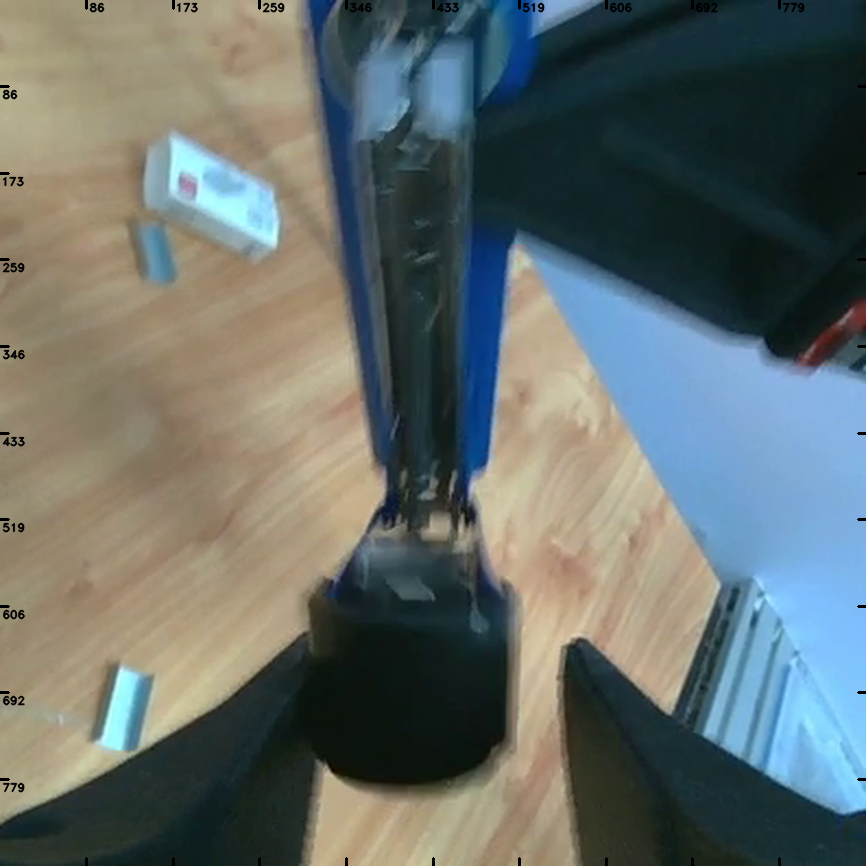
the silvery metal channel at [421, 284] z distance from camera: 0.116 metres
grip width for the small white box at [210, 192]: 0.032 metres
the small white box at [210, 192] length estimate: 0.059 metres
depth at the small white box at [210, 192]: 0.383 metres
